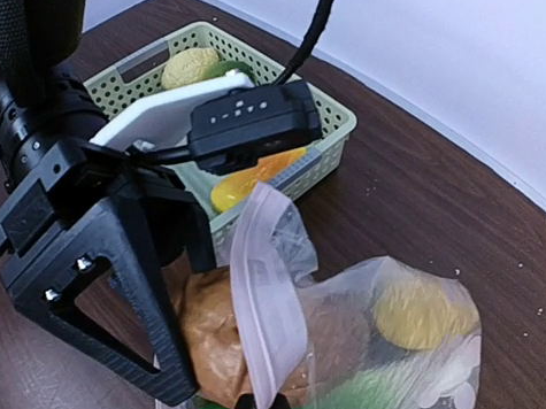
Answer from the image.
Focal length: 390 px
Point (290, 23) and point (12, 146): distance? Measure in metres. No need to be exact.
0.57
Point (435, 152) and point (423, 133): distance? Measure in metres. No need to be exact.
0.03
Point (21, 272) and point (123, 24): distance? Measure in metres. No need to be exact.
0.70
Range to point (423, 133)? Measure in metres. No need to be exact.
0.49
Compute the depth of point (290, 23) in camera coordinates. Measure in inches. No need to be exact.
25
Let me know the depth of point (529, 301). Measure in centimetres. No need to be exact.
36
